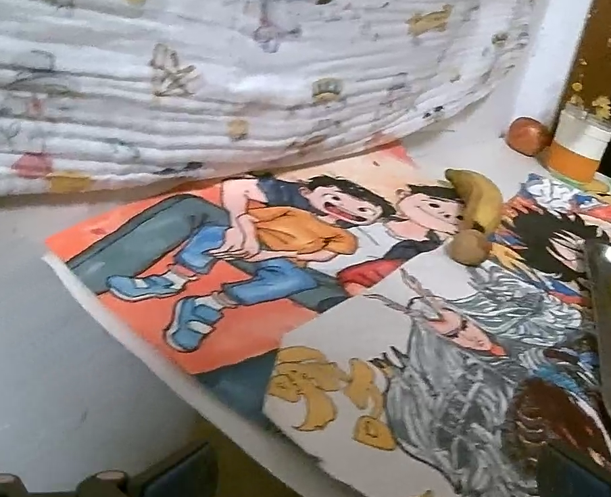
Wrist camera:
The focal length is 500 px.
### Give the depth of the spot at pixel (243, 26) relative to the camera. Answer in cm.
It's about 28.0 centimeters away.

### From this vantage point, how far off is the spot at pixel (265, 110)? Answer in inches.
The camera is 12.7 inches from the spot at pixel (265, 110).

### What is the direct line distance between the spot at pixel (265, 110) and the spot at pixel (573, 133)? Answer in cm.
Just about 50.9 centimeters.

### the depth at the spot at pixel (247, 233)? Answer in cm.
It's roughly 32.2 centimeters from the lens.

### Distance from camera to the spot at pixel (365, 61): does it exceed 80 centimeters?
no

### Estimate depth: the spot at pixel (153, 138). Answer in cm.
Roughly 28.0 centimeters.

